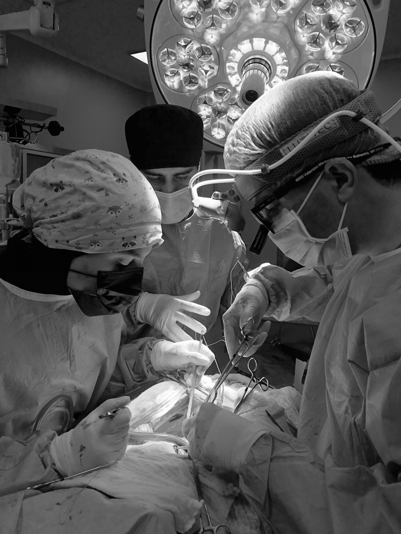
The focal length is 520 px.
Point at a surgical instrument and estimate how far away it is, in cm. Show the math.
Location: (72, 476)
Opposite edges: (25, 488), (117, 461)
Span in the image = sqrt((117 - 25)^2 + (488 - 461)^2) = 96 px
Physical span ≈ 13.6 cm
Distance from the camera = focal length * physical span / span in the image = 520 * 13.6 / 96 = 73.7 cm
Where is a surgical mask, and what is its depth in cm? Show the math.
Location: (306, 243)
Opposite edges: (273, 224), (351, 256)
Span in the image = sqrt((351 - 273)^2 + (256 - 224)^2) = 84 px
Physical span ≈ 13.3 cm
Distance from the camera = focal length * physical span / span in the image = 520 * 13.3 / 84 = 82.3 cm
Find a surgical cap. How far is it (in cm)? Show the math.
Location: (90, 204)
Opposite edges: (14, 194), (160, 213)
Span in the image = sqrt((160 - 14)^2 + (213 - 194)^2) = 147 px
Physical span ≈ 24.2 cm
Distance from the camera = focal length * physical span / span in the image = 520 * 24.2 / 147 = 85.6 cm
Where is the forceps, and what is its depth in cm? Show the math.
Location: (235, 357)
Opposite edges: (207, 401), (252, 319)
Span in the image = sqrt((252 - 207)^2 + (401 - 319)^2) = 94 px
Physical span ≈ 18.4 cm
Distance from the camera = focal length * physical span / span in the image = 520 * 18.4 / 94 = 101.8 cm
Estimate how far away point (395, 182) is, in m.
0.761
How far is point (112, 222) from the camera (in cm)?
85.6
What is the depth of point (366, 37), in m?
0.862
